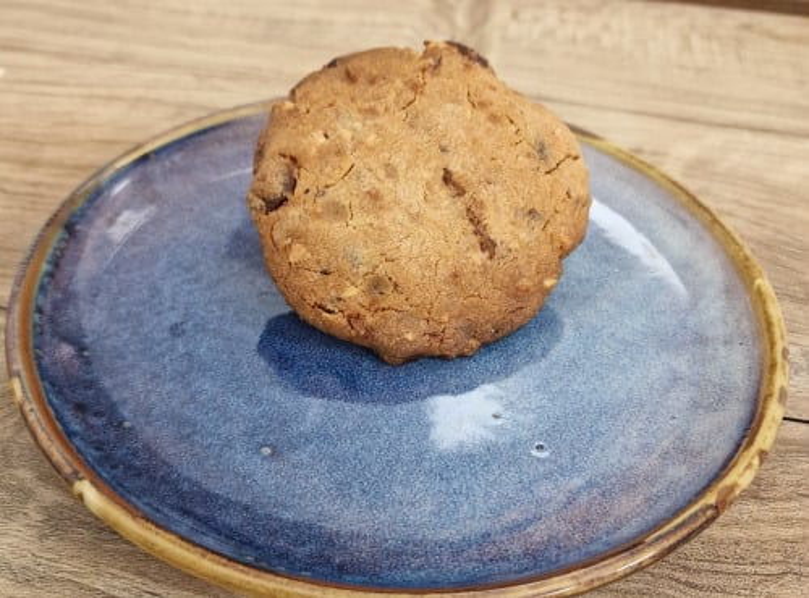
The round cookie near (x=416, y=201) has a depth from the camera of 31 cm.
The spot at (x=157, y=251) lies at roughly 34 cm from the camera.
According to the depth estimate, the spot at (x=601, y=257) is 35 cm from the camera.
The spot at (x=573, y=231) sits 33 cm from the camera.
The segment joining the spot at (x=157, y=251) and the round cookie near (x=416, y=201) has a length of 7 cm.
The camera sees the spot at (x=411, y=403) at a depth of 31 cm.
